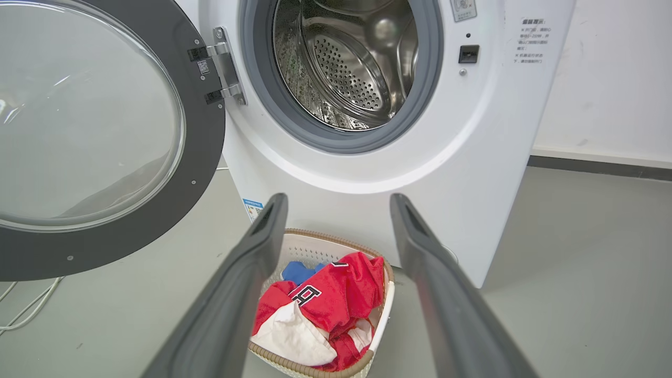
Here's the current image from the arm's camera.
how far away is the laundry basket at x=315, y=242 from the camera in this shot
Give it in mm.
Depth: 577 millimetres.

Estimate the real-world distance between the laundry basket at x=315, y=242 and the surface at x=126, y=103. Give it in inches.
That's roughly 16.6 inches.

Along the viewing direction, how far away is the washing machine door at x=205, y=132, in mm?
Around 498 millimetres.

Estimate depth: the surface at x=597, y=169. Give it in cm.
The camera is 83.4 centimetres from the surface at x=597, y=169.

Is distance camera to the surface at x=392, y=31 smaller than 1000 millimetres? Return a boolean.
true

